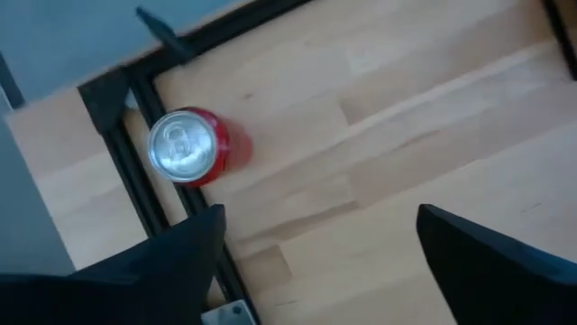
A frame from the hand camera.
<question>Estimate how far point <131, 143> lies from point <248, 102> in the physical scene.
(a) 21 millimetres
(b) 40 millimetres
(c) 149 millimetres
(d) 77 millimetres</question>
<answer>(c)</answer>
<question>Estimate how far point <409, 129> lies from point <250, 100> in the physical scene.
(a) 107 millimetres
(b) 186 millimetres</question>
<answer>(b)</answer>
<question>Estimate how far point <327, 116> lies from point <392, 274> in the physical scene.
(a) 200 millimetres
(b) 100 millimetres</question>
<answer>(a)</answer>
